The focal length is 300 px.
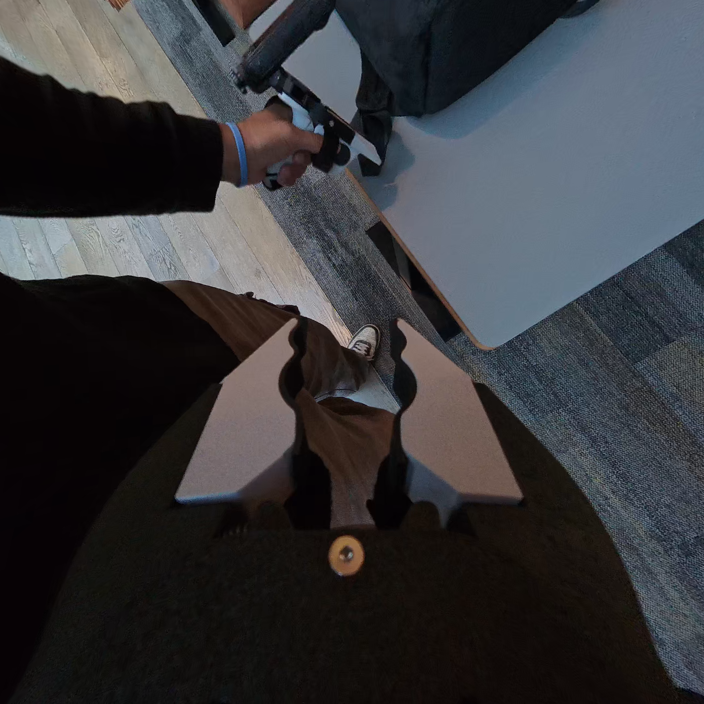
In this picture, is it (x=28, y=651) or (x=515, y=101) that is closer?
(x=28, y=651)

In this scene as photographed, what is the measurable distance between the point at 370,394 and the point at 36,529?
3.505 ft

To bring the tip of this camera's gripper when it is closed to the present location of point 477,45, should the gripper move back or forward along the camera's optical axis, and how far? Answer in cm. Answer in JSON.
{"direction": "forward", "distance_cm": 23.3}

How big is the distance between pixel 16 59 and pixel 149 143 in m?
3.106

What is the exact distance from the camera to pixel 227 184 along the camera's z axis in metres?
1.436

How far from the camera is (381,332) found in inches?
47.02

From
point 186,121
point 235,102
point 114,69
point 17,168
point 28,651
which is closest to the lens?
point 28,651

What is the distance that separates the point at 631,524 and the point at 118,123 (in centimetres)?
150.2

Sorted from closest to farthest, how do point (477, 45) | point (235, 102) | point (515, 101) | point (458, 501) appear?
point (458, 501)
point (477, 45)
point (515, 101)
point (235, 102)

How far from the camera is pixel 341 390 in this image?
99.6cm

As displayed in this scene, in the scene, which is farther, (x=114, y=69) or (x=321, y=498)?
(x=114, y=69)

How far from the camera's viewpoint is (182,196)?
0.327 m

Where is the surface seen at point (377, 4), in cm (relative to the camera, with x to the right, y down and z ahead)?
(3.1, -42.0, 35.6)

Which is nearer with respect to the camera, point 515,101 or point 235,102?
point 515,101

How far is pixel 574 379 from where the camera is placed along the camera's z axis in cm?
102.2

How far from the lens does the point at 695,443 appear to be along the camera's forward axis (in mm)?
928

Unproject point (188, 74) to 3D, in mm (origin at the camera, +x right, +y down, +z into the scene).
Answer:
(-871, -1475, 1571)

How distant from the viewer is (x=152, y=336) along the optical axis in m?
0.272

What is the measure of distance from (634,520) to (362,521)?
1.165 metres

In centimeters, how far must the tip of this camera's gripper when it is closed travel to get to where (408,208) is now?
38.3

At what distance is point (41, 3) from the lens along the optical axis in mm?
1927

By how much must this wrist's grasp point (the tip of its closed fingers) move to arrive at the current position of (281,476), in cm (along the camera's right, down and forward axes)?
(-1.6, 4.4, -8.4)

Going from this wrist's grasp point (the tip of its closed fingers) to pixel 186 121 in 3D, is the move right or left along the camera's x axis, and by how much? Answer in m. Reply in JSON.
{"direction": "left", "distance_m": 0.170}

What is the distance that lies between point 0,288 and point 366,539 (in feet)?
0.893

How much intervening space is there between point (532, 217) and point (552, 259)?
6.6 centimetres

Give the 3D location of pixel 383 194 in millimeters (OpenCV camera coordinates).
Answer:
(50, -252, 474)

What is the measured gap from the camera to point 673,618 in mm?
897
